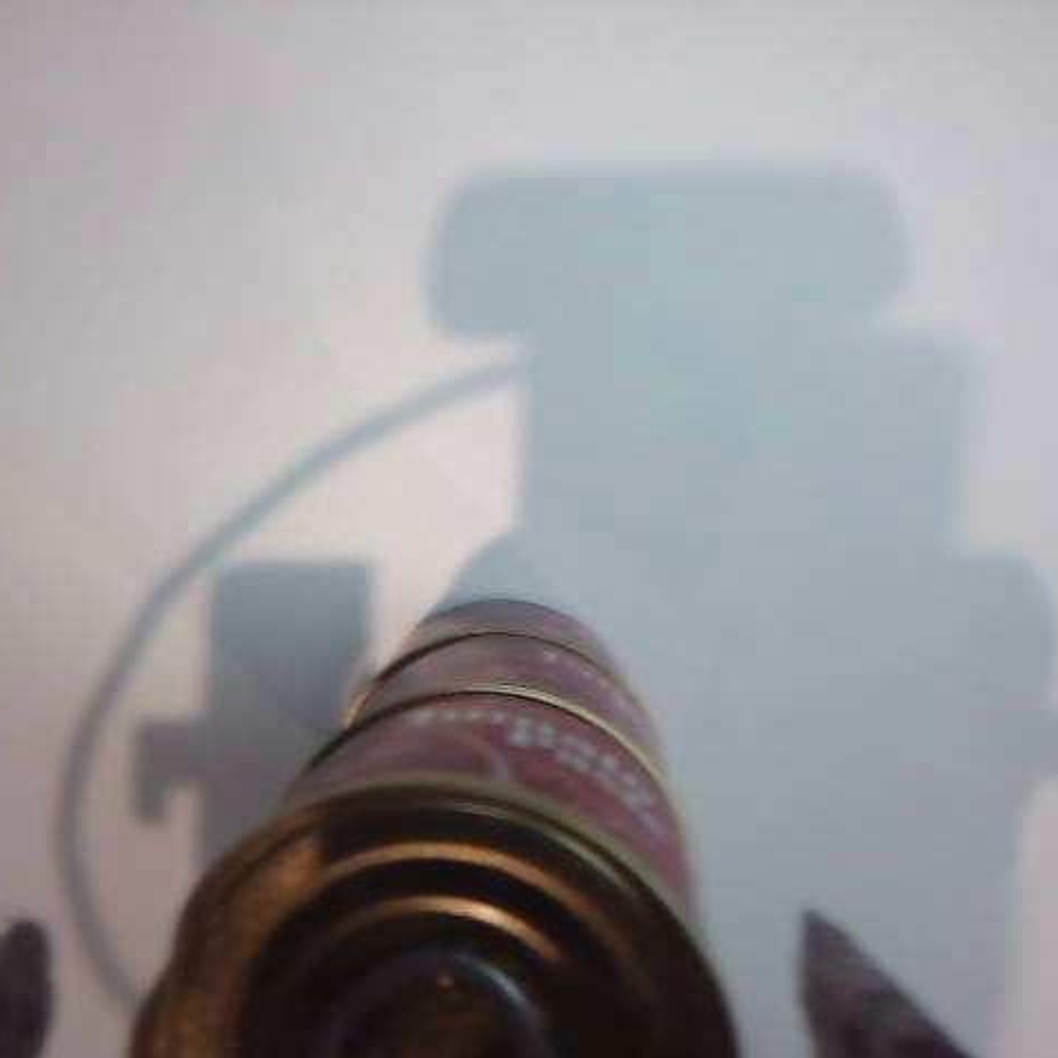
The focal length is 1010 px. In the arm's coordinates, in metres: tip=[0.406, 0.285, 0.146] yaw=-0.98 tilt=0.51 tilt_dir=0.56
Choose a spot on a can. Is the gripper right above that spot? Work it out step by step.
Can: at (466, 888)
Where the gripper would land: (426, 921)
Offset right in the picture: about 0.004 m
Offset up in the picture: about 0.006 m
Picture right, in the arm's axes = (cos(yaw), sin(yaw)) = (cos(-0.98), sin(-0.98)) = (0.557, -0.830)
Picture up, in the arm's axes = (-sin(yaw), cos(yaw)) = (0.830, 0.557)
Move = offset right * picture right + offset up * picture up = 0.004 * (0.557, -0.830) + 0.006 * (0.830, 0.557) = (0.007, 0.000) m
Target = tip + move = (0.406, 0.285) + (0.007, 0.000) = (0.413, 0.285) m
Distance to move = sqrt(0.007^2 + 0.000^2) = 0.007 m
Lined up (within 0.02 m)? 0.007 < 0.02, so yes
